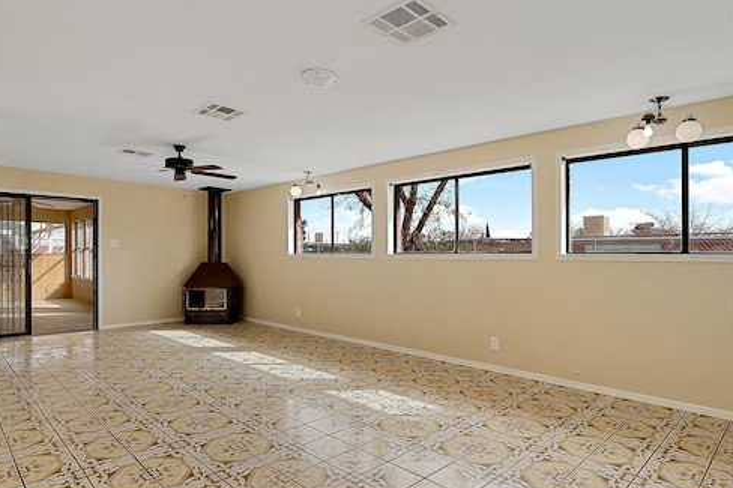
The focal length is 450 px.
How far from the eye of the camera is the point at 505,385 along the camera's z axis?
14.1 ft

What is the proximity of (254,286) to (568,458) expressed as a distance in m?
6.12

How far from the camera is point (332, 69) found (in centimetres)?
293

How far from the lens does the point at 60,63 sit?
277cm

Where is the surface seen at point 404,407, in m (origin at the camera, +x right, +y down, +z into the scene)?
(0.31, 1.34, 3.68)

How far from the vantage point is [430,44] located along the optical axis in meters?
2.59

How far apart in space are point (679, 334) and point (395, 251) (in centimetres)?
318

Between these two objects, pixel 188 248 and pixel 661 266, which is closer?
pixel 661 266

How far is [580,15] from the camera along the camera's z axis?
231 cm

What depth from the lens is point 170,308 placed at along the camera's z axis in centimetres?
794

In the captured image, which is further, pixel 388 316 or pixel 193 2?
pixel 388 316

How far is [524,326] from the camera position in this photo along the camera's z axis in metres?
4.55

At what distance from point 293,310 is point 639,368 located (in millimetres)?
4812

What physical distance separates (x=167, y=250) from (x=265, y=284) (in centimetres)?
190

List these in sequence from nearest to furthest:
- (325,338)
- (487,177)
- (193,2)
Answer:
1. (193,2)
2. (487,177)
3. (325,338)

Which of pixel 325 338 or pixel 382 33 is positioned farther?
pixel 325 338

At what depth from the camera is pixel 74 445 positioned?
9.38 feet

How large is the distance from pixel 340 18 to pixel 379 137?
7.67 feet

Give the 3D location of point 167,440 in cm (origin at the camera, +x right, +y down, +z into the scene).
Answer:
(-134, 133, 296)

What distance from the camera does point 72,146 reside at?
494 cm

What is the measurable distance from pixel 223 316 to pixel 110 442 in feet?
15.9

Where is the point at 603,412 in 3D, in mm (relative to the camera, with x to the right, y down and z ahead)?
(1877, 1341, 3625)

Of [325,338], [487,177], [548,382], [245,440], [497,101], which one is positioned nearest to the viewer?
[245,440]
